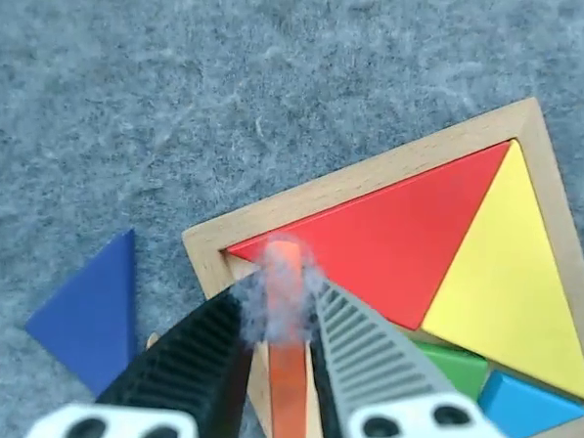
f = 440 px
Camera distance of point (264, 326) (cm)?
Roughly 11 cm
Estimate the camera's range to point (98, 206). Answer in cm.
Roughly 15 cm
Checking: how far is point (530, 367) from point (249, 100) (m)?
Roughly 0.13 m
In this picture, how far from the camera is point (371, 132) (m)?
Roughly 0.15 m
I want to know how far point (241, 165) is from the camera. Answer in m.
Roughly 0.15 m
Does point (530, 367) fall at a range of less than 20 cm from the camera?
Yep
